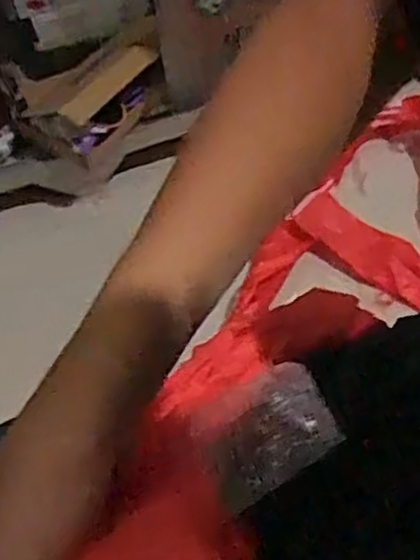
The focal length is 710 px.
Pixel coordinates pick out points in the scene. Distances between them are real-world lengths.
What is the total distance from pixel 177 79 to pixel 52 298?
0.54 meters

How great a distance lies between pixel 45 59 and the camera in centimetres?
153.7

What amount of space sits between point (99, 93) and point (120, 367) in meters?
0.98

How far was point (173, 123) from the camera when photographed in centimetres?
142.2

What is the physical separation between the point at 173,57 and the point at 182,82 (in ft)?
0.27

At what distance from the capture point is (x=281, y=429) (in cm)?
28.6

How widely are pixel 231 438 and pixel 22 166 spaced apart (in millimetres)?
1144

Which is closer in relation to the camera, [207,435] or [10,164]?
[207,435]

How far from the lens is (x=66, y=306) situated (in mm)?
1584

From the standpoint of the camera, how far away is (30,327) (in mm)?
1545

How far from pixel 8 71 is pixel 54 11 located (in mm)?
146

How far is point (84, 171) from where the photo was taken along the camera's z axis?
1.38m

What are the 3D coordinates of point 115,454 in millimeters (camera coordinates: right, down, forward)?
(-36, 67, 276)

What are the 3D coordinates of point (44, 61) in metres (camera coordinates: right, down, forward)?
(-0.344, -0.460, 1.535)

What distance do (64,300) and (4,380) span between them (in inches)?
8.19

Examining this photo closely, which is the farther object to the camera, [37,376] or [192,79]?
[37,376]

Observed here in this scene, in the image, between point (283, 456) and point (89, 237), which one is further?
point (89, 237)

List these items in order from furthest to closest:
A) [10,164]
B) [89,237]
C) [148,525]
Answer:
[89,237]
[10,164]
[148,525]

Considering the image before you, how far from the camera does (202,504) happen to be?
0.27m

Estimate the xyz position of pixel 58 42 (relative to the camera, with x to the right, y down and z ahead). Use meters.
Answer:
(-0.314, -0.495, 1.518)

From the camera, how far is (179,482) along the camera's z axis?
0.27 meters

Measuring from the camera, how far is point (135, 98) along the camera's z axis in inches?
50.43

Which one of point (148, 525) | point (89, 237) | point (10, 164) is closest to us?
point (148, 525)
